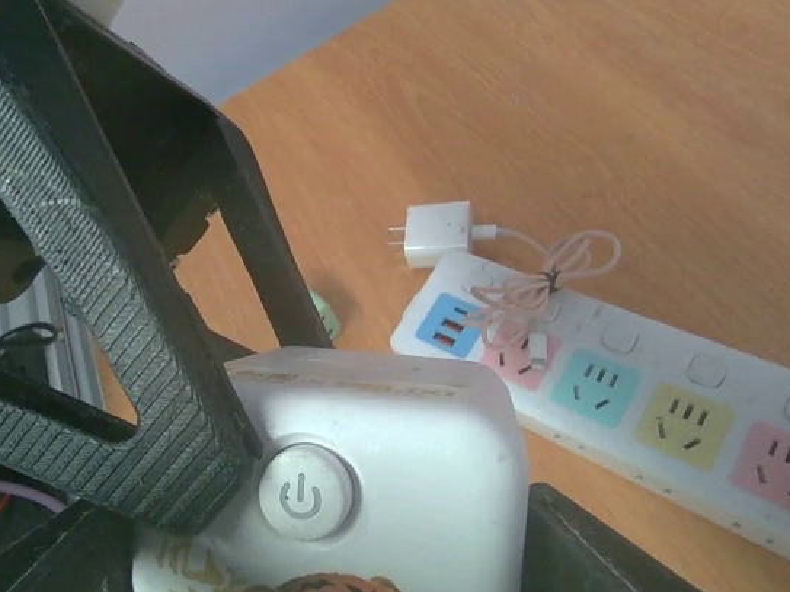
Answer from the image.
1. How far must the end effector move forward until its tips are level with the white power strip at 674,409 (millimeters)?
approximately 159mm
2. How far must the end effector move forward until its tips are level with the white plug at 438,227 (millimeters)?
approximately 293mm
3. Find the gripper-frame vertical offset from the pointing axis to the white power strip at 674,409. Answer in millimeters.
down by 92mm
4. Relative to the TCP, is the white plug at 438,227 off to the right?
yes
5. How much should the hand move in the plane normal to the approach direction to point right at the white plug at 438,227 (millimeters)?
right by 71mm / down by 44mm
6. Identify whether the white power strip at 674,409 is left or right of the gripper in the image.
right
